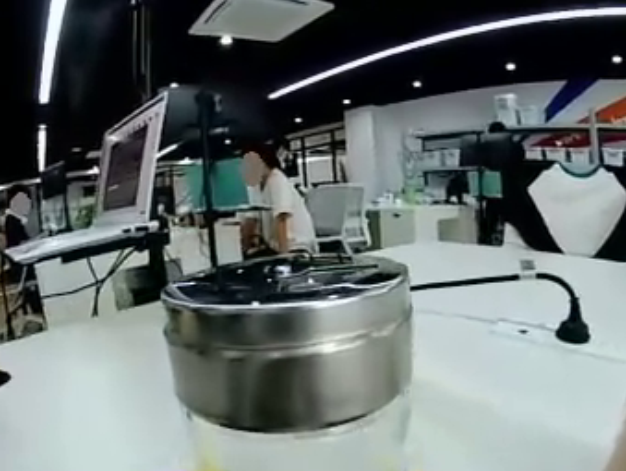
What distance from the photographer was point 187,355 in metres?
0.064

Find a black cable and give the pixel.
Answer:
(573, 327)

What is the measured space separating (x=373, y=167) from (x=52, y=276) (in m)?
5.159

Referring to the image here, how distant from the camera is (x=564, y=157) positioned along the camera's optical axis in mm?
4158

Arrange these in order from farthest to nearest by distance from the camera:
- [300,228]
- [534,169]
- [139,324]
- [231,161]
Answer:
1. [300,228]
2. [231,161]
3. [534,169]
4. [139,324]

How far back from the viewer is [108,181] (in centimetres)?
79.0

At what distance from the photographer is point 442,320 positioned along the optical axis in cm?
40.5

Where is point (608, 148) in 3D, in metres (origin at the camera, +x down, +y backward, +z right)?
(-1.220, -3.593, 3.478)

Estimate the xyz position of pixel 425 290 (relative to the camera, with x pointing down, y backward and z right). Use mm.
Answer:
(76, -538, 162)

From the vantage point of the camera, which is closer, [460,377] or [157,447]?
[157,447]

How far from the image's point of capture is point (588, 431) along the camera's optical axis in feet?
0.564

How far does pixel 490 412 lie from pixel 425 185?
5970 millimetres

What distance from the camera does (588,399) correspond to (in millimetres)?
206

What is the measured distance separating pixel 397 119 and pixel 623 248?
5639 mm

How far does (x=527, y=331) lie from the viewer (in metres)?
0.348

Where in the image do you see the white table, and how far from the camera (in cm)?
[87,418], 22.8 cm

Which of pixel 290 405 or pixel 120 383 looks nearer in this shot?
pixel 290 405

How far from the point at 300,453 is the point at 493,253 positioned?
0.905 m

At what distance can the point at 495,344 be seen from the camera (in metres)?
0.325
